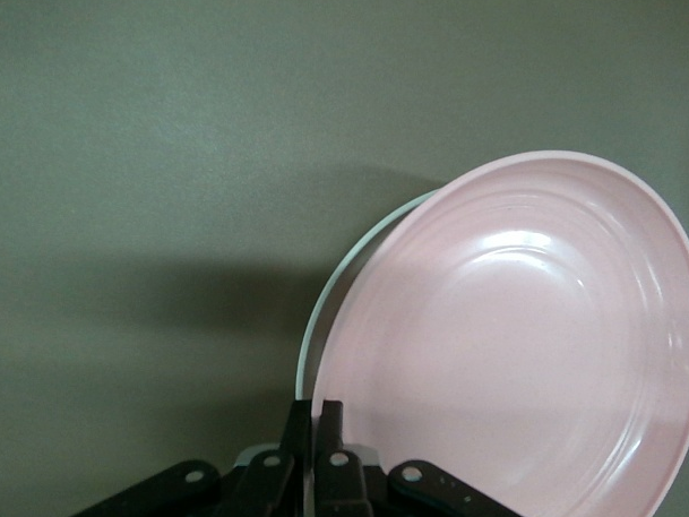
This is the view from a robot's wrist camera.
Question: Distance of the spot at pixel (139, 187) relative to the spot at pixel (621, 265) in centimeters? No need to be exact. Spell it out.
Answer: Twenty-one centimetres

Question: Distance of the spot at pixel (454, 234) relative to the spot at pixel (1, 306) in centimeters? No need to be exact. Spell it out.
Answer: Nineteen centimetres

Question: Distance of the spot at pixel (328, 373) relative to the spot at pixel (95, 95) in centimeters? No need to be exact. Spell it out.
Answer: Fifteen centimetres

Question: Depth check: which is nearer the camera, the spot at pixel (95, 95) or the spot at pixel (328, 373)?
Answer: The spot at pixel (328, 373)

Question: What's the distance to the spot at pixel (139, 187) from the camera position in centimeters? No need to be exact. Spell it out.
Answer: Nineteen centimetres

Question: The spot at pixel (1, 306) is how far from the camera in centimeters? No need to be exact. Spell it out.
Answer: Nineteen centimetres

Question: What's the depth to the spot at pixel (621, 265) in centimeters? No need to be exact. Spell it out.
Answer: Eighteen centimetres

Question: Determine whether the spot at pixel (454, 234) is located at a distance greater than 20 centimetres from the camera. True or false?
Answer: False

